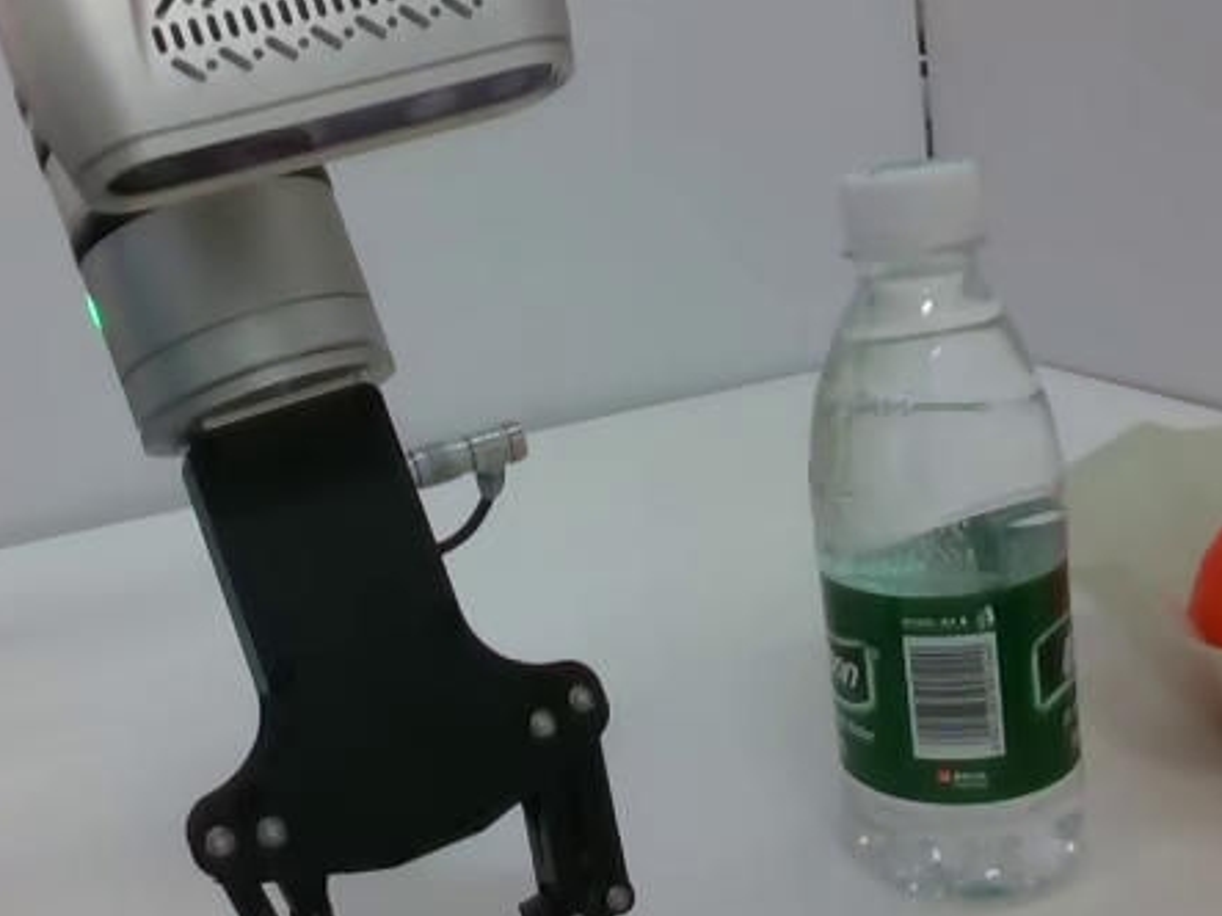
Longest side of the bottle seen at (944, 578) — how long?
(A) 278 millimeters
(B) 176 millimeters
B

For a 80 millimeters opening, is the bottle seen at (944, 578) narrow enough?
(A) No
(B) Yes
B

